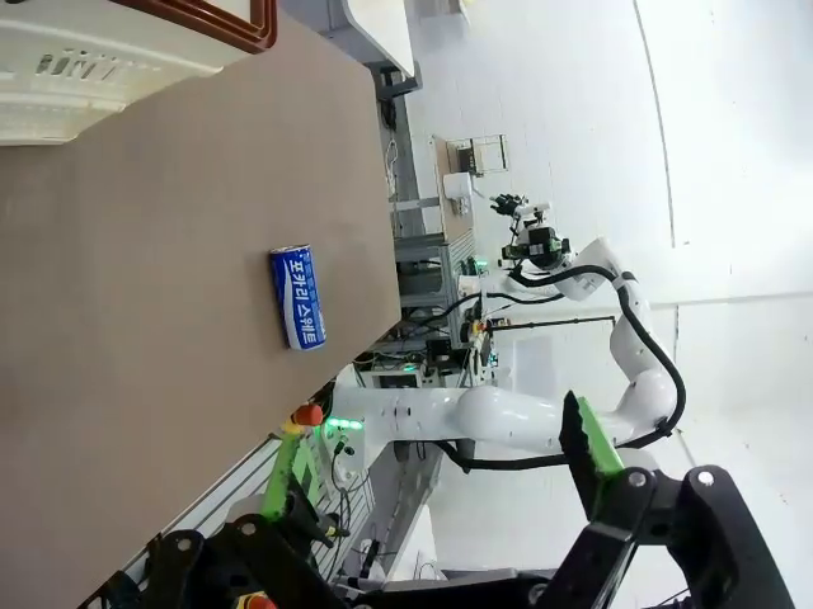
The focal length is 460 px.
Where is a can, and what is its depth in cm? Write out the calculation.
Location: (299, 298)
Endpoints: (288, 247), (306, 351)
Size in pixels = sqrt((306 - 288)^2 + (351 - 247)^2) = 106 px
Actual size ≈ 13.4 cm
Depth = focal length * actual size / size in pixels = 460 * 13.4 / 106 = 58.2 cm
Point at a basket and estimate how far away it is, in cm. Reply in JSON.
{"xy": [103, 57], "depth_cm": 16.4}
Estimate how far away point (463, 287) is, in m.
2.582
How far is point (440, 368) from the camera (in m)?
3.023
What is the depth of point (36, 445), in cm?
24.0
